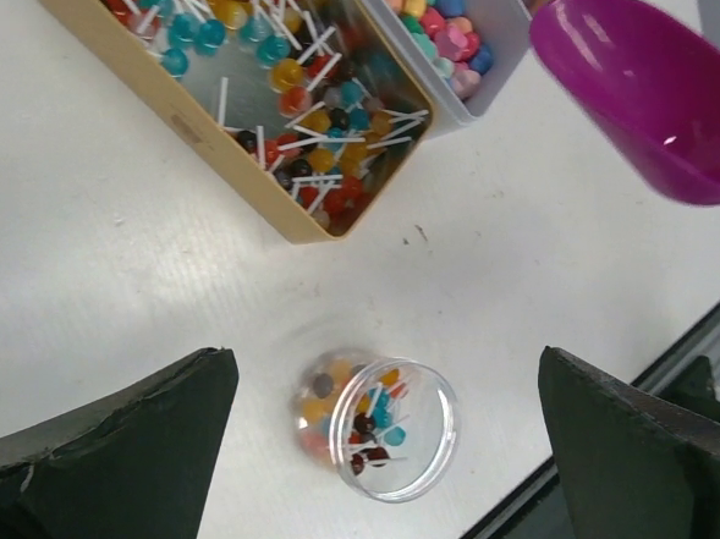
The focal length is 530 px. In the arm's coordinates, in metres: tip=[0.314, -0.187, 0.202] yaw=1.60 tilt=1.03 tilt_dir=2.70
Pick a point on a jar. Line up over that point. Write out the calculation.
Jar: pixel (394, 429)
Going straight down, the gripper lands at: (190, 327)
Gap right in the image ~ 0.130 m
Gap up in the image ~ -0.073 m
Image right, in the arm's axes = (cos(yaw), sin(yaw)) = (cos(1.60), sin(1.60)) = (-0.029, 1.000)
Image up, in the arm's axes = (-sin(yaw), cos(yaw)) = (-1.000, -0.029)
Move = gap right * image right + gap up * image up = 0.130 * (-0.029, 1.000) + (-0.073) * (-1.000, -0.029) = (0.069, 0.132) m
New position = tip + move = (0.314, -0.187) + (0.069, 0.132) = (0.383, -0.055) m
Length of the move = sqrt(0.069**2 + 0.132**2) = 0.149 m
Already lined up (within 0.02 m)? 0.149 >= 0.02, so no
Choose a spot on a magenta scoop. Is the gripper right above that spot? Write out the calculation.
Magenta scoop: pixel (718, 137)
Going straight down, the gripper lands at: (190, 327)
Gap right in the image ~ 0.151 m
Gap up in the image ~ 0.084 m
Image right, in the arm's axes = (cos(yaw), sin(yaw)) = (cos(1.60), sin(1.60)) = (-0.029, 1.000)
Image up, in the arm's axes = (-sin(yaw), cos(yaw)) = (-1.000, -0.029)
Move = gap right * image right + gap up * image up = 0.151 * (-0.029, 1.000) + 0.084 * (-1.000, -0.029) = (-0.088, 0.149) m
New position = tip + move = (0.314, -0.187) + (-0.088, 0.149) = (0.226, -0.038) m
Length of the move = sqrt((-0.088)**2 + 0.149**2) = 0.173 m
Lined up (within 0.02 m)? 0.173 >= 0.02, so no
